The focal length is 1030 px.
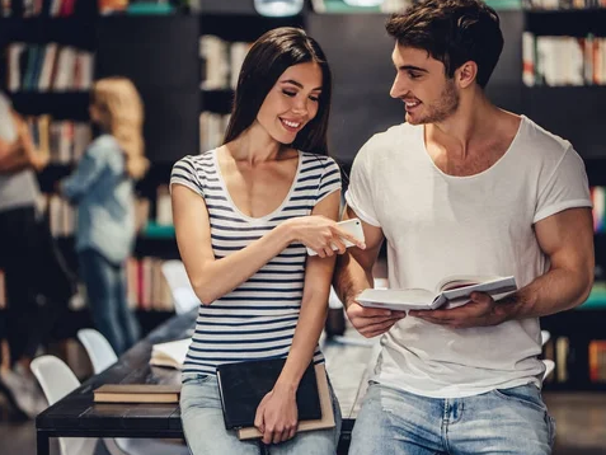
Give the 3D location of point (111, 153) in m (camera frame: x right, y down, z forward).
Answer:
(-1.02, -0.40, 5.46)

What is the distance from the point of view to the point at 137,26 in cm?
590

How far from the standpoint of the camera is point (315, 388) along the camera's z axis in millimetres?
2238

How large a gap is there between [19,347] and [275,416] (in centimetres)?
416

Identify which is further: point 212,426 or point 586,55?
point 586,55

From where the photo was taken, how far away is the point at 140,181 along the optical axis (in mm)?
6145

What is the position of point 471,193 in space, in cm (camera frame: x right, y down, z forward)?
(37, -7, 225)

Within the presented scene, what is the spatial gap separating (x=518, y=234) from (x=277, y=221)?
529 millimetres

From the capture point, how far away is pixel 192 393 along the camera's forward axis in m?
2.25

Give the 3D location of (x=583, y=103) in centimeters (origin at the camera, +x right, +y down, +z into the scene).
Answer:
(159, -70, 586)

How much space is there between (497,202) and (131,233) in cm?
364

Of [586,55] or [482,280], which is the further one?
[586,55]

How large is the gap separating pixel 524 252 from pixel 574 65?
3.93m

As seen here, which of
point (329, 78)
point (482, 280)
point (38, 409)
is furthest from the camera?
point (38, 409)

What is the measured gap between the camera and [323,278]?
2.29 m

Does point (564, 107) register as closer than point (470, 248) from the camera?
No

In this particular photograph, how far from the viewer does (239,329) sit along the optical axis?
2265mm

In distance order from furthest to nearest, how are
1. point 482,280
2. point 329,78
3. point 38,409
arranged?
point 38,409 > point 329,78 > point 482,280

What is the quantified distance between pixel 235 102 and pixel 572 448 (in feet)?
10.2

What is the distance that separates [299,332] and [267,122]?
1.63ft

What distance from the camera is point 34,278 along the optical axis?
5811 mm

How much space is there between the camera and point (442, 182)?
2280 millimetres

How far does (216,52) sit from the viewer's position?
5968mm
